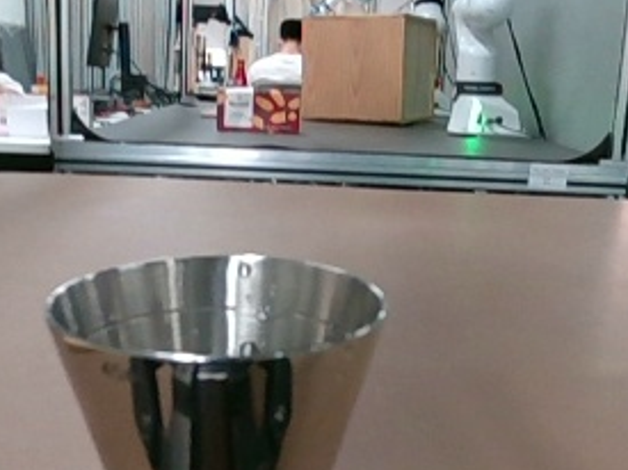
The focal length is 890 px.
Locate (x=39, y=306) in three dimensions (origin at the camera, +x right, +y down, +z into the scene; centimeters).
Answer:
(-18.0, 4.8, 57.3)

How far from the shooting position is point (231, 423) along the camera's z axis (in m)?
0.101

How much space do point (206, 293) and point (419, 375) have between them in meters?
0.351

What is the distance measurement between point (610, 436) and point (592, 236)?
1.893 feet

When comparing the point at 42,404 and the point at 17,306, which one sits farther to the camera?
the point at 17,306

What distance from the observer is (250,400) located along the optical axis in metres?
0.101

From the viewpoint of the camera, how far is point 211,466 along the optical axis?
0.337ft

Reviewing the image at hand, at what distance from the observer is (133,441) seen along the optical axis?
0.104 metres

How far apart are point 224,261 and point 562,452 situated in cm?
28.8

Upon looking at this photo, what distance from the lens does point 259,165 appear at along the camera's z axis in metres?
1.730

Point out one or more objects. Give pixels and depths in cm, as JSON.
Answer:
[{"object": "jigger", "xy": [208, 420], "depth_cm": 10.1}]

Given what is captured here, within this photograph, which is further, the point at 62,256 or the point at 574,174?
the point at 574,174

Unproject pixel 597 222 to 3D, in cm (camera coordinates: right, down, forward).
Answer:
(32.8, -1.3, 104.3)

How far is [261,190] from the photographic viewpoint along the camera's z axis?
3.899 feet

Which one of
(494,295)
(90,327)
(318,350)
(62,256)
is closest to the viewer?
(318,350)

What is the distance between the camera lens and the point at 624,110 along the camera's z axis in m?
1.842

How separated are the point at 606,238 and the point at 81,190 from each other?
628 mm

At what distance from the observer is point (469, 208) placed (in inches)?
43.43
